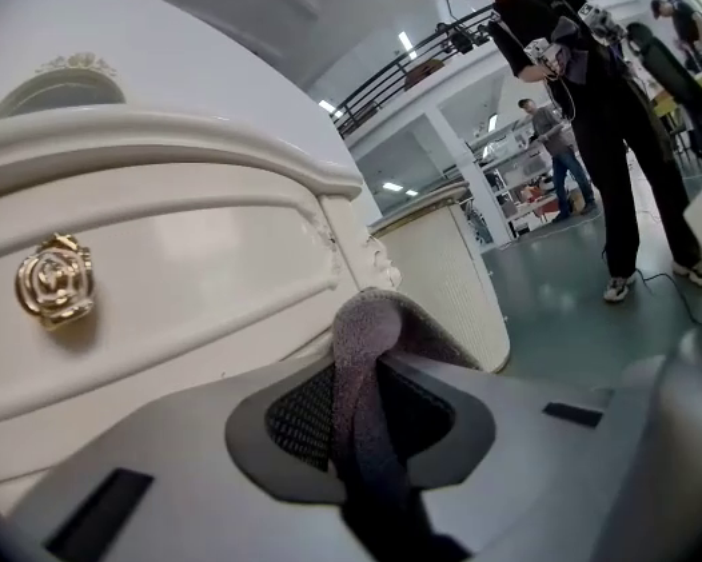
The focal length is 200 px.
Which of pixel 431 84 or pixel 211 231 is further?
pixel 431 84

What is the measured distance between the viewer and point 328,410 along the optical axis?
0.298 feet

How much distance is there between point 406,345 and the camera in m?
0.106

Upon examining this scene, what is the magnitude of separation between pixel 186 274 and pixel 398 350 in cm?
10.6

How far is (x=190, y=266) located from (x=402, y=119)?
3.698 metres

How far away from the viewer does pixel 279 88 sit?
0.948 m

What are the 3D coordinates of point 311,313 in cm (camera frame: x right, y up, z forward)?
(-2.3, -1.9, 11.7)

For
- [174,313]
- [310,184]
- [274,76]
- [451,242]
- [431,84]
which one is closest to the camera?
[174,313]

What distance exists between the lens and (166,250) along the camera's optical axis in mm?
69

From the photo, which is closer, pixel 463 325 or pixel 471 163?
pixel 463 325

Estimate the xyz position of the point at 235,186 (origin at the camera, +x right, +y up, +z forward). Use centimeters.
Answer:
(-6.8, 5.4, 10.1)

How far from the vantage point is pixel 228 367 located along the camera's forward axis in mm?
77

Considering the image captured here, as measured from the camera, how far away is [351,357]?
0.307 feet

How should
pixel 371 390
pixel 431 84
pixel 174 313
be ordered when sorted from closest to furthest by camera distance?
pixel 174 313, pixel 371 390, pixel 431 84

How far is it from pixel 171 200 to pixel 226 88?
108.9cm

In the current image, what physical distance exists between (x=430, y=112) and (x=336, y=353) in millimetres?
3623

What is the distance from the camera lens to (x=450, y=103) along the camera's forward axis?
2.251 metres

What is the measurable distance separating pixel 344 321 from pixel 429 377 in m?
0.045

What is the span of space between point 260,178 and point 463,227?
742 millimetres

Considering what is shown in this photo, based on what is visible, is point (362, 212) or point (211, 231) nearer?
point (211, 231)

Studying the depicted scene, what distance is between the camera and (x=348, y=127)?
10.506 ft

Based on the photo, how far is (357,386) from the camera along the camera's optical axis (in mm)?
93

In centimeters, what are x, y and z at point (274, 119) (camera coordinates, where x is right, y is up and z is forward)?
(-40.5, 82.6, 81.1)
